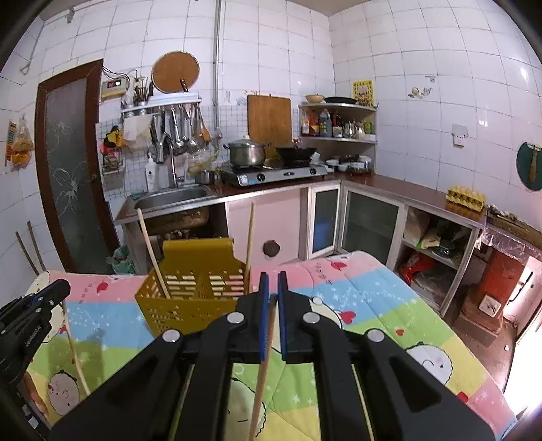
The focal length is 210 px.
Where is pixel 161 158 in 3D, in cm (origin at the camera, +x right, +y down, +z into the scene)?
(-63.7, -37.0, 105.2)

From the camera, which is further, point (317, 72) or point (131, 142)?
point (317, 72)

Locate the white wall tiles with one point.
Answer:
(423, 68)

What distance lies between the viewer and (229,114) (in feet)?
4.836

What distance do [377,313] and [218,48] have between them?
1.881 metres

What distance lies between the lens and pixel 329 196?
1.505m

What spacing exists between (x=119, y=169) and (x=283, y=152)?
45.65 inches

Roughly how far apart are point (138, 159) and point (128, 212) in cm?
54.2

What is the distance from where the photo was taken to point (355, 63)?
1.559 metres

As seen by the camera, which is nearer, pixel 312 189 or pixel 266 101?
pixel 312 189

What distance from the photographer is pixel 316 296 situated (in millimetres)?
374

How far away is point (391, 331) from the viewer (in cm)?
26.8

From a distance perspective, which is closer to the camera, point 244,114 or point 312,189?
point 312,189

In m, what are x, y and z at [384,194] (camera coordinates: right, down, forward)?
(0.730, -0.180, 1.206)

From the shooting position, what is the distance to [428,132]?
48.30 inches

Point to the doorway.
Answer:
[528,325]

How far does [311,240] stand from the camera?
1.556 meters

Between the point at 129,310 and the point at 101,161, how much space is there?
135.7 cm

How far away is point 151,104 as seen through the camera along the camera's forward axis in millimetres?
1084
